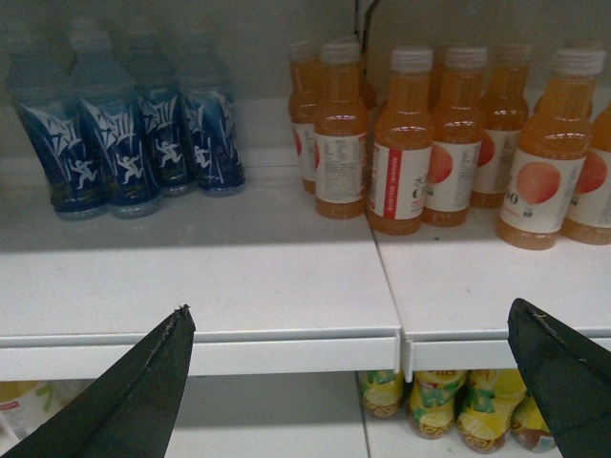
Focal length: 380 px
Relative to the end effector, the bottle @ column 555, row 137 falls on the right.
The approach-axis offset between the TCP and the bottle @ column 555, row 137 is 287 mm.
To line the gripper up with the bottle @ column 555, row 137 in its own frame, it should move 226 mm right and 32 mm down.
